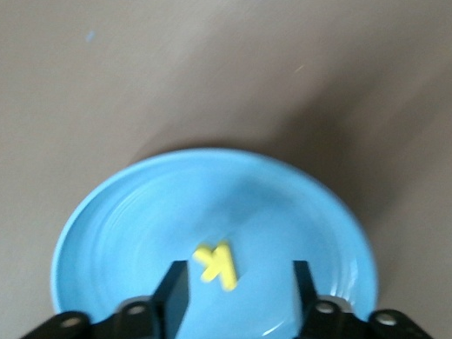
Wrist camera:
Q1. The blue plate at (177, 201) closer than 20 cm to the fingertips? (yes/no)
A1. Yes

